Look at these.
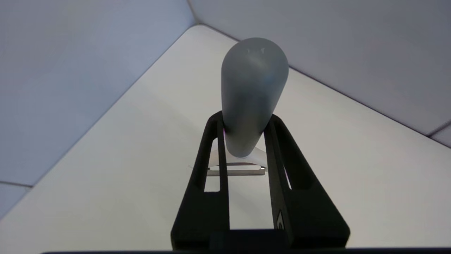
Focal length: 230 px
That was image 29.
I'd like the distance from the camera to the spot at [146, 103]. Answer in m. 0.379
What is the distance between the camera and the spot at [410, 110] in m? 0.253
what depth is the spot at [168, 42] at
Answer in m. 0.405
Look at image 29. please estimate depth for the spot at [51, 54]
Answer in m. 0.280
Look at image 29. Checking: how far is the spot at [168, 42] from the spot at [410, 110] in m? 0.373
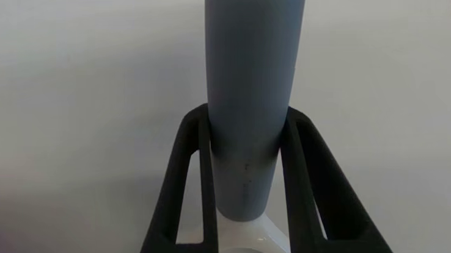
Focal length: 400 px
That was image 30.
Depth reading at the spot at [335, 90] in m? 0.163
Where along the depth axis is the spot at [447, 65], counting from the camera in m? 0.166
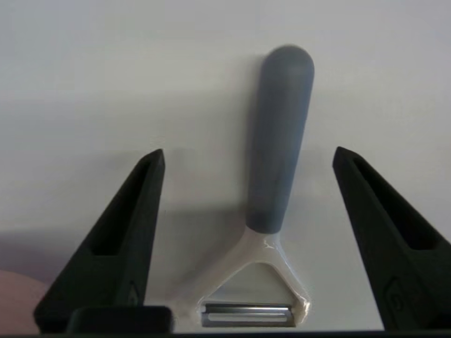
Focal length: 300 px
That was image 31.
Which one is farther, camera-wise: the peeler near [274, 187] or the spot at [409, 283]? peeler near [274, 187]
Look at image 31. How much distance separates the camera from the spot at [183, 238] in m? 0.156
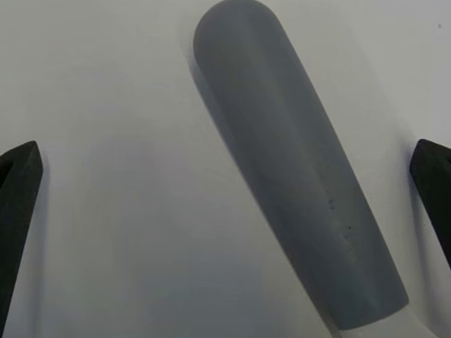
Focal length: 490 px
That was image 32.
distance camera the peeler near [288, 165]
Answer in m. 0.116
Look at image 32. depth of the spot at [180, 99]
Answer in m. 0.138
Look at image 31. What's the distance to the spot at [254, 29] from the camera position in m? 0.142
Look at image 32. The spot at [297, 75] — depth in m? 0.119
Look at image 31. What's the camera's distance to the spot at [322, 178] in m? 0.157
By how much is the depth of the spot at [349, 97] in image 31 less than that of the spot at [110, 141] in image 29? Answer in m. 0.211
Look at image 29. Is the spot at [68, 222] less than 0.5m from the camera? Yep
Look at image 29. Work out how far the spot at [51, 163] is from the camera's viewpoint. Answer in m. 0.362
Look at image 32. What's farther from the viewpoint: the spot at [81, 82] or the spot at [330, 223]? spot at [81, 82]
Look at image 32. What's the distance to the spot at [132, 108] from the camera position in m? 0.137
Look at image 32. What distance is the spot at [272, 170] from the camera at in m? 0.118
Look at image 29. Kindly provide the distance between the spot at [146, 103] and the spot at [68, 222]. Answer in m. 0.207
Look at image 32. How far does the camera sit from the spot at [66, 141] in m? 0.133
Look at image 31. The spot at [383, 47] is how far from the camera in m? 0.149
